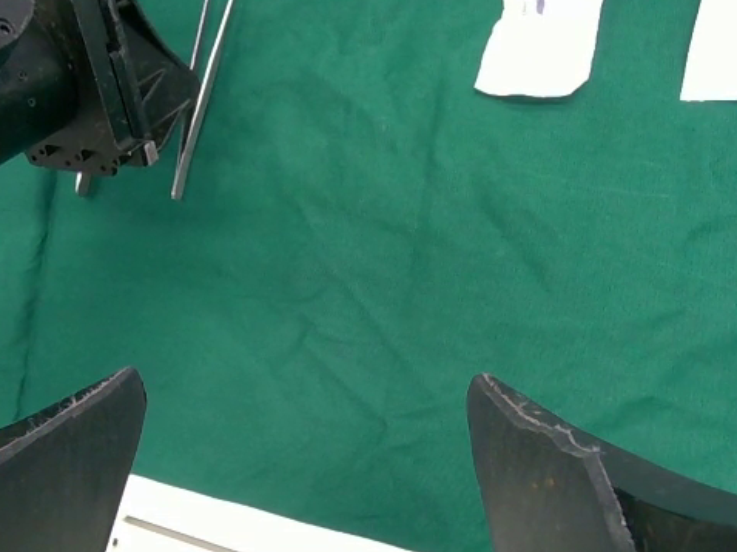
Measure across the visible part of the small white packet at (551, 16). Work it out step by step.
True size ≈ 4.6 cm
Edges: (503, 7), (597, 26)
Apparent size = √((597 − 503)² + (26 − 7)²) = 96 px
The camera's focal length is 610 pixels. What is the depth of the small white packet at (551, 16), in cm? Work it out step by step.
Depth = focal length × true size / apparent size = 610 × 4.6 / 96 = 29.2 cm
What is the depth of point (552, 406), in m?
0.293
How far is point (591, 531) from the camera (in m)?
0.080
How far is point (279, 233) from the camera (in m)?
0.331
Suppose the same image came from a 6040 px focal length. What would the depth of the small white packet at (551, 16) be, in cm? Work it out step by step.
Depth = focal length × true size / apparent size = 6040 × 4.6 / 96 = 289.4 cm
